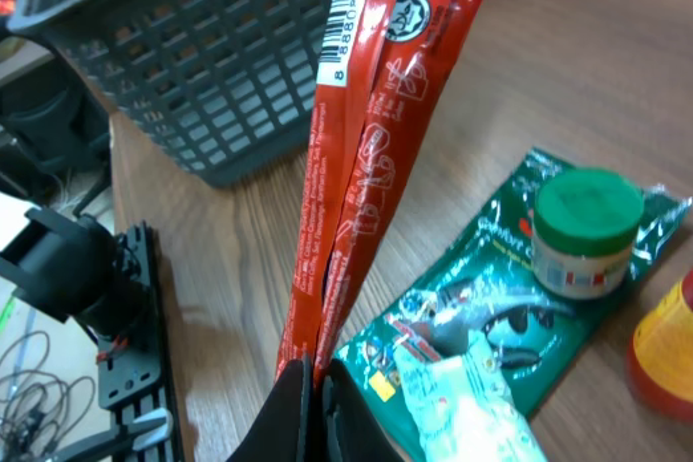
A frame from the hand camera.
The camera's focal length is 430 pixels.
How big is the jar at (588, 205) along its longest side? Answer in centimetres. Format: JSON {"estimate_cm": 10.0}
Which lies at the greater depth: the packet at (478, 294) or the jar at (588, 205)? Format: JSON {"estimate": "packet"}
